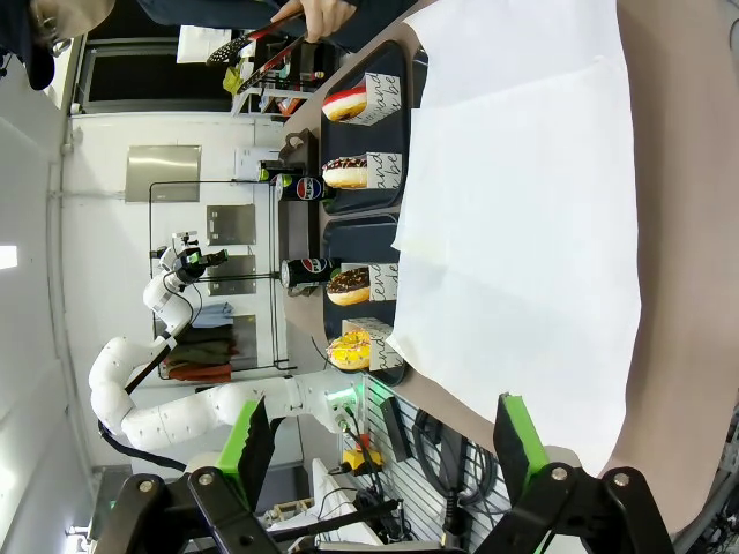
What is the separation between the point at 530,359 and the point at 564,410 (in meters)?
0.061

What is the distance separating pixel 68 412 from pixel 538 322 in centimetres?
407.1

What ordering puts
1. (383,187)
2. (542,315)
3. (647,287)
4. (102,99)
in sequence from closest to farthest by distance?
(647,287) < (542,315) < (383,187) < (102,99)

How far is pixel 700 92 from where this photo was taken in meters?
0.208

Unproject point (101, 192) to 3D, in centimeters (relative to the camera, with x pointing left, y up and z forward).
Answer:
(243.7, 84.4, 317.6)

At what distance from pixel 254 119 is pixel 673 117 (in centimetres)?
393.5

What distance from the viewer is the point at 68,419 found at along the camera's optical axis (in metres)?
2.964

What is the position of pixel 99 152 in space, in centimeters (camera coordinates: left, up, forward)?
(247.0, 121.0, 312.8)

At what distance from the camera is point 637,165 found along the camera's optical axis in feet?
0.879

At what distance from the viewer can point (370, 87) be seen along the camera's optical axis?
55.2 centimetres

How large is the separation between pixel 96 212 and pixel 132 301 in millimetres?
887

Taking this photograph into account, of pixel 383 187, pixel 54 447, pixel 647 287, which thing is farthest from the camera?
pixel 54 447

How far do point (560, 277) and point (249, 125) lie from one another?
3.850 m

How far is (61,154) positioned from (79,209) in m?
0.572

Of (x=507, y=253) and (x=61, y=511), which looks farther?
(x=61, y=511)

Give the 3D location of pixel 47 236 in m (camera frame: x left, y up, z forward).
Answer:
(2.798, 0.428, 2.848)

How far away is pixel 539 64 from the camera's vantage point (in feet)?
1.068

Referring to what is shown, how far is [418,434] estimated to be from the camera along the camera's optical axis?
33.50 inches

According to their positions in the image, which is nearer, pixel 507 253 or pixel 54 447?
pixel 507 253

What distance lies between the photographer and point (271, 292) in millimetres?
3869

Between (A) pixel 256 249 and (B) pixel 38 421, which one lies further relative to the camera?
(A) pixel 256 249

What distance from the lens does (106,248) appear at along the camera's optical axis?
3.254m

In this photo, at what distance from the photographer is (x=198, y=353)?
11.799ft
